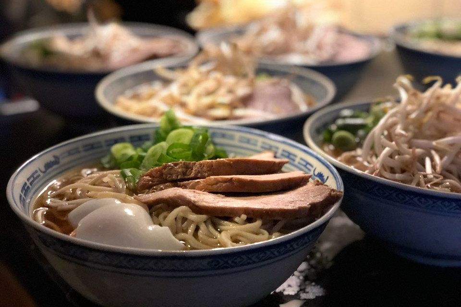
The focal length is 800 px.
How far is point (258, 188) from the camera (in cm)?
47.7
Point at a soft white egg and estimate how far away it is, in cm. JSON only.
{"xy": [125, 228], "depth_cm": 43.1}
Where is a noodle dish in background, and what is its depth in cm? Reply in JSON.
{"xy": [302, 44], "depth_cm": 88.5}
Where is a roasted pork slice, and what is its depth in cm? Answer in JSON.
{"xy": [251, 205], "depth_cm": 45.9}
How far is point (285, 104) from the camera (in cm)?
68.6
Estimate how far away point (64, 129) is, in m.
0.729
